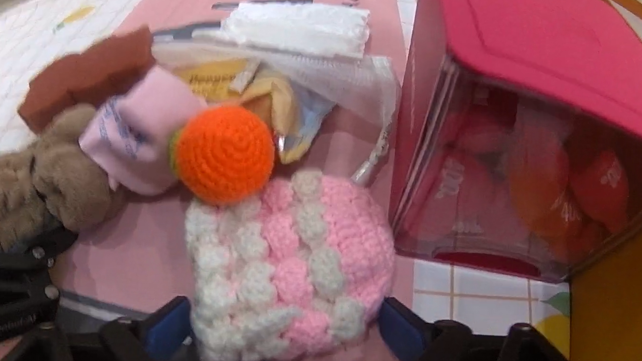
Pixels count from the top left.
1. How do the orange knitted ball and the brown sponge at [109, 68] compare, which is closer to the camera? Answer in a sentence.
In this photo, of the orange knitted ball and the brown sponge at [109, 68], the one closer to the camera is the orange knitted ball.
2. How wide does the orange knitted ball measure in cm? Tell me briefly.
Width-wise, the orange knitted ball comes in at 4 centimeters.
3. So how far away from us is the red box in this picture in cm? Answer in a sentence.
Along the camera's viewing axis, the red box is 10 centimeters out.
